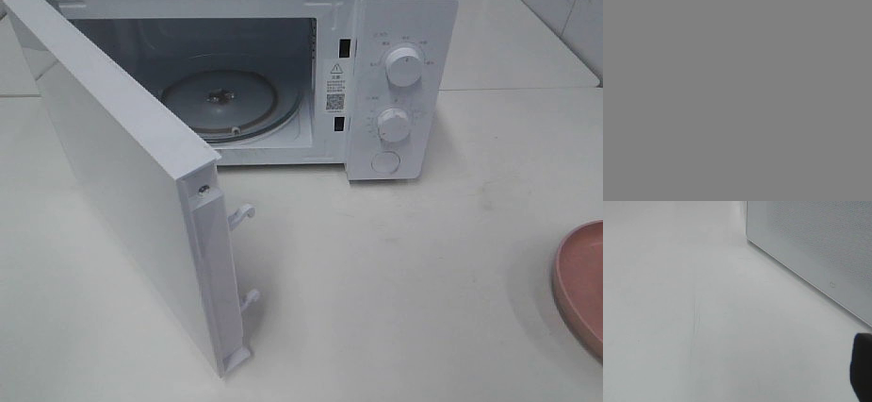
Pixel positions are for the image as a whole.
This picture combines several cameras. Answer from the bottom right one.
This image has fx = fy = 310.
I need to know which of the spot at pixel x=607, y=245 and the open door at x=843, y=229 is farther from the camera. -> the spot at pixel x=607, y=245
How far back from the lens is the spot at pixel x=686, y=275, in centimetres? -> 50.5 centimetres
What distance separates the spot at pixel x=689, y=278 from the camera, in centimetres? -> 50.1 centimetres
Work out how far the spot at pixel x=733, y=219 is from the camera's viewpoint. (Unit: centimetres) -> 59.5 centimetres
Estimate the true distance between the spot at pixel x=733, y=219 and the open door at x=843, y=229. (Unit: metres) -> 0.264 metres
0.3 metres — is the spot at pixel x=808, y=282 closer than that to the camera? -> no
